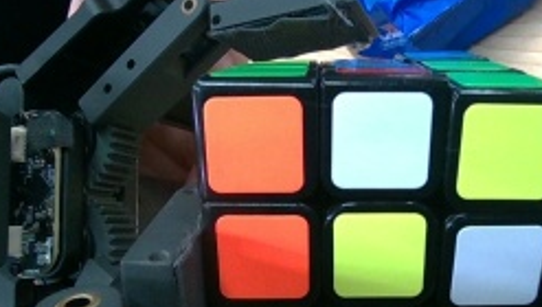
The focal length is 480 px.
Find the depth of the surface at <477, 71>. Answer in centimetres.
Depth: 8.4 cm.
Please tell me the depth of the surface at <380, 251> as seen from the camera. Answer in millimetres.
Around 77 mm.
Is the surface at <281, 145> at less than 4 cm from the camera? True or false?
False.
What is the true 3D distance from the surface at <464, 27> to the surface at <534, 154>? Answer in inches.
Just about 8.1 in.
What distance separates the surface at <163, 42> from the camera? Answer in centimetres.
It's roughly 14.6 cm from the lens.
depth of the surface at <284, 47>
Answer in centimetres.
It's about 15.0 cm away.
